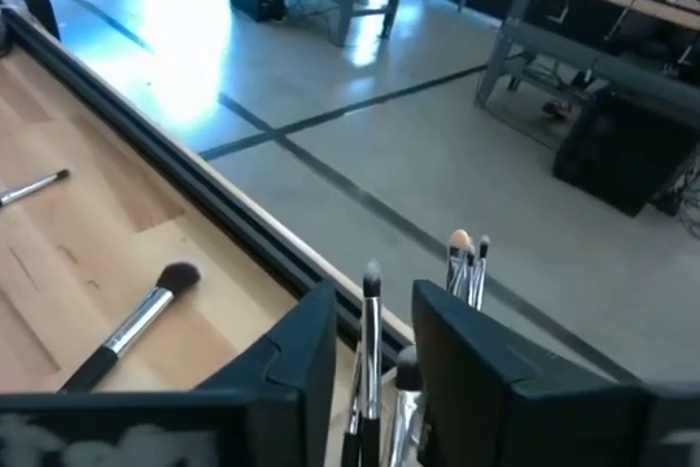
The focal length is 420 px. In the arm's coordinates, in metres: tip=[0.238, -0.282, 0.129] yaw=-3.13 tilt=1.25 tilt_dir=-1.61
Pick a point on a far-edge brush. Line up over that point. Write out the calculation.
Far-edge brush: at (371, 313)
Spot straight below the gripper: (354, 381)
Gap right in the image: about 0.003 m
Gap up in the image: about 0.016 m
Image right, in the arm's axes = (cos(yaw), sin(yaw)) = (cos(-3.13), sin(-3.13)) = (-1.000, -0.012)
Image up, in the arm's axes = (-sin(yaw), cos(yaw)) = (0.012, -1.000)
Move = gap right * image right + gap up * image up = 0.003 * (-1.000, -0.012) + 0.016 * (0.012, -1.000) = (-0.003, -0.016) m
Goal = tip + move = (0.238, -0.282) + (-0.003, -0.016) = (0.235, -0.298) m
Distance to move = sqrt((-0.003)^2 + (-0.016)^2) = 0.016 m
Already lined up (within 0.02 m)? 0.016 < 0.02, so yes
